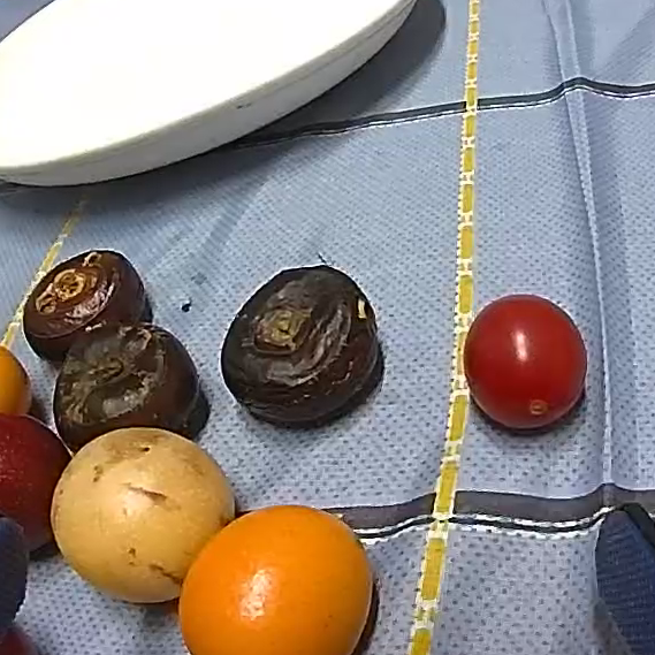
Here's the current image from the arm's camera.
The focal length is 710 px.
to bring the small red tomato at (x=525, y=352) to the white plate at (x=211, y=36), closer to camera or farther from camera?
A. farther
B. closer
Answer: A
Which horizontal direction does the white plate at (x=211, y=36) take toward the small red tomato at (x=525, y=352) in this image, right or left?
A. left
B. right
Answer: B
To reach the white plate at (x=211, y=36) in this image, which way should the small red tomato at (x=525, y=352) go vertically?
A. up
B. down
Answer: A
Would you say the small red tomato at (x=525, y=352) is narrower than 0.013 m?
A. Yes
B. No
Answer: B
